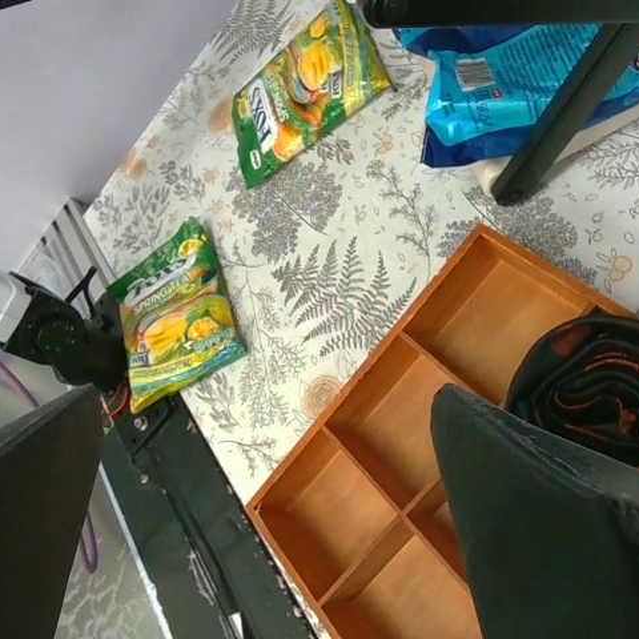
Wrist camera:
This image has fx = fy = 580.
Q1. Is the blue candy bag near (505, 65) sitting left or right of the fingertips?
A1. right

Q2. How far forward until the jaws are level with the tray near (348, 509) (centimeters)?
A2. 8.5

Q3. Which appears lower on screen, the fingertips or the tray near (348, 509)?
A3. the tray near (348, 509)

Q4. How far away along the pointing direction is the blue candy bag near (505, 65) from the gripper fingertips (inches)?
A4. 11.4

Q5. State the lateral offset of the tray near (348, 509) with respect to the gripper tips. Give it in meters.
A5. 0.059 right

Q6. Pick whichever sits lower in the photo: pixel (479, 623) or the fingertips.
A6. pixel (479, 623)

